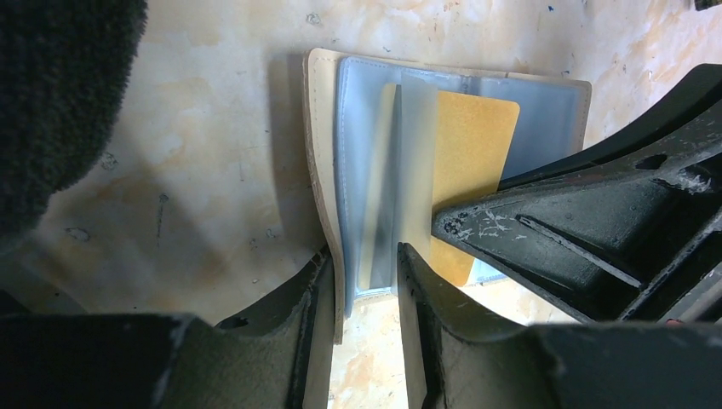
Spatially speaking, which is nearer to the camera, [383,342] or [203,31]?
[203,31]

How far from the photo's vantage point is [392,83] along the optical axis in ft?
0.444

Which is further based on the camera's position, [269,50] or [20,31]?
[269,50]

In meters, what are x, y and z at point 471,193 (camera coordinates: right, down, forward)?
(0.043, -0.004, 0.151)

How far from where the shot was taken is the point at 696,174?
117 millimetres

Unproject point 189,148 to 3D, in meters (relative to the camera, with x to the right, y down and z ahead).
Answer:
(-0.057, -0.018, 0.118)

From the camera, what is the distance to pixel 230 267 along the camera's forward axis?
0.134 m

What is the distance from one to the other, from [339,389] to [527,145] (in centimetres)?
15.0

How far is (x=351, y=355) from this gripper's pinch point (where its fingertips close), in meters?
0.058

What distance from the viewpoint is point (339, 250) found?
14.1 centimetres

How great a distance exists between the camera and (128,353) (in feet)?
0.102

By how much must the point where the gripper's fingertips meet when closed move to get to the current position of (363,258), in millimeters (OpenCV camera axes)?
(-1, 3, 3)

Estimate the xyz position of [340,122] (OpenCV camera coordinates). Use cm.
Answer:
(-0.9, -2.9, 12.8)

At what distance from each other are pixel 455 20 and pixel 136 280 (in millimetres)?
155

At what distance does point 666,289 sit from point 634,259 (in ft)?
0.048

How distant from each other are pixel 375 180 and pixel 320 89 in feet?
0.129

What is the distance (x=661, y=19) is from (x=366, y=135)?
216mm

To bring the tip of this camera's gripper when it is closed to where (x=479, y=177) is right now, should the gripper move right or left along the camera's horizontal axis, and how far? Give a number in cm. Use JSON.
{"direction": "right", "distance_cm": 4.5}

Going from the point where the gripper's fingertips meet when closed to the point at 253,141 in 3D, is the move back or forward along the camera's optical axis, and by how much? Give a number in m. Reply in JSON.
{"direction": "back", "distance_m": 0.023}

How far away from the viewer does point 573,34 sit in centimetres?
18.7

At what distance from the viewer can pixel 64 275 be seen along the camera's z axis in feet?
0.363

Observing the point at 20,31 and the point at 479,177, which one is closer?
the point at 20,31

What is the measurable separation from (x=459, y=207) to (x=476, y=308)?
70 mm

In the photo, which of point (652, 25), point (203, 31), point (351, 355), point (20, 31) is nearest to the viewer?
point (20, 31)

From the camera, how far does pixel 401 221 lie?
151mm

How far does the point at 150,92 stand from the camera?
0.109 meters

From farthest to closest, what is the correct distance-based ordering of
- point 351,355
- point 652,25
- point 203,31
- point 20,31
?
point 652,25 > point 351,355 > point 203,31 > point 20,31
